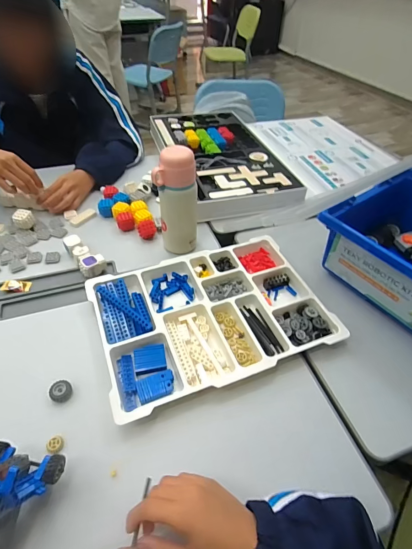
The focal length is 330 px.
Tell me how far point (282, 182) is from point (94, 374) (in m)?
0.61

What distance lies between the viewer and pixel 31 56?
841mm

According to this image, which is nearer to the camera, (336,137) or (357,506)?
(357,506)

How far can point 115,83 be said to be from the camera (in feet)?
6.73

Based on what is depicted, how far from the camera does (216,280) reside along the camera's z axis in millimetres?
598

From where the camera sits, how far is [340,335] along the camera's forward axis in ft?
1.72

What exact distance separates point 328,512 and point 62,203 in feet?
2.43

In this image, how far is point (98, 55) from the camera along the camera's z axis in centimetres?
188.1

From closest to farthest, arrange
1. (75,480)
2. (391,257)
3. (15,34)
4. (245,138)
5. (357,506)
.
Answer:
(357,506)
(75,480)
(391,257)
(15,34)
(245,138)

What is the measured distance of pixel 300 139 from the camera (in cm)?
107.1

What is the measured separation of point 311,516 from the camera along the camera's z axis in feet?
1.12

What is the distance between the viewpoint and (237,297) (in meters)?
0.57

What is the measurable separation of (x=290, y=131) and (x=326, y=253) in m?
0.67

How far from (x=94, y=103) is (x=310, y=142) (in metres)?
0.67

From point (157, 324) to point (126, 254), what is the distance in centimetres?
20.8

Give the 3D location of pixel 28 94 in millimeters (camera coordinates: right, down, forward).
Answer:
(-481, -488, 883)

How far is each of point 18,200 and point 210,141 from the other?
0.54 meters

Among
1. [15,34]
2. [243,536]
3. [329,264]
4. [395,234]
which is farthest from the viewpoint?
[15,34]

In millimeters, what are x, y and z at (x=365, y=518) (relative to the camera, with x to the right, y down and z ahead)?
(171, 261, 350)

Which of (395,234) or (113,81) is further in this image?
(113,81)

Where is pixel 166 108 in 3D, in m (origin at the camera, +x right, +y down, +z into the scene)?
(-0.318, -1.351, 2.649)

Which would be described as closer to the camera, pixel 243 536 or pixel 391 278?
pixel 243 536

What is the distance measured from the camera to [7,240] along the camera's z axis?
2.244 ft
